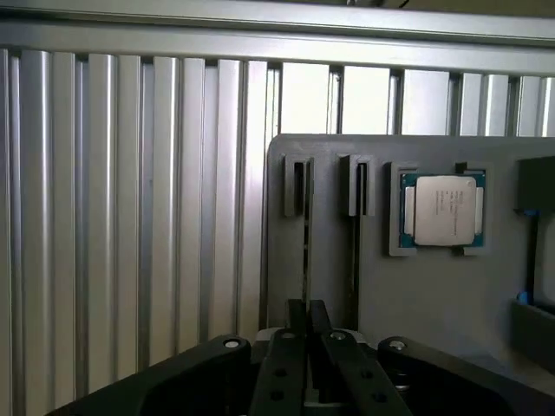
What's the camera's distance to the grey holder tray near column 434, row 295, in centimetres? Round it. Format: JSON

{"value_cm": 22}

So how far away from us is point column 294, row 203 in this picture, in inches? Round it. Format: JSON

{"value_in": 8}

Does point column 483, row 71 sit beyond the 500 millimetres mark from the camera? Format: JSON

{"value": false}

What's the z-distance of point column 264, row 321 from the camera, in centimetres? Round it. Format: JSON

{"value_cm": 22}

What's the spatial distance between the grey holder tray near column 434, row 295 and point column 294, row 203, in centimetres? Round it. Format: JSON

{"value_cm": 11}

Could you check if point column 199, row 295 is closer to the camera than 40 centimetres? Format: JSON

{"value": true}

